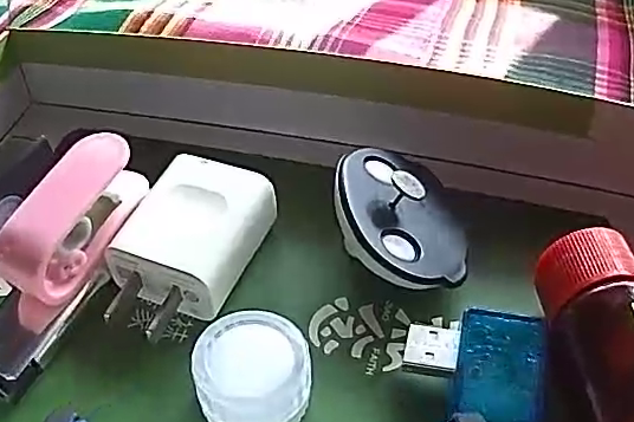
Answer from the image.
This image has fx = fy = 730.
Query: To stack the white charger on top of the red-capped amber bottle located at (625, 354), which way across the picture must the white charger be moved, left or right?
Result: right
Query: After flipping this image so top swaps with bottom, is the white charger on the left or right?
Result: left
Query: In the camera image, is it false that the black stapler isn't on the black disc's right?
Result: no
Query: If a grasp were aimed at the exact centre of this view, on which side of the gripper would the red-capped amber bottle located at (625, 354) be, right or left?
Result: right
